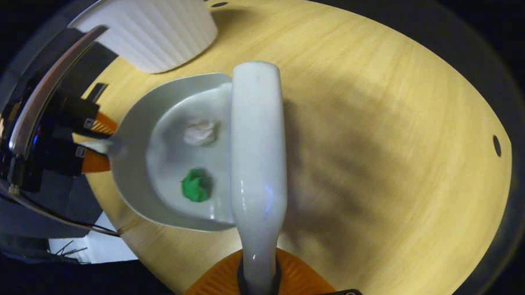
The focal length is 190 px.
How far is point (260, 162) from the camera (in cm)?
10.1
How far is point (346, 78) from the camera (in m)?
0.191
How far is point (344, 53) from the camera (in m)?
0.197
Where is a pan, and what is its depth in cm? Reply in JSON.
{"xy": [151, 172], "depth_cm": 21.2}
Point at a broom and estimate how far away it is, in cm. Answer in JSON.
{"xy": [257, 149], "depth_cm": 10.2}
